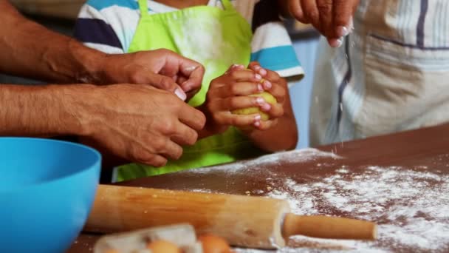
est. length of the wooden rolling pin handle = 9 cm
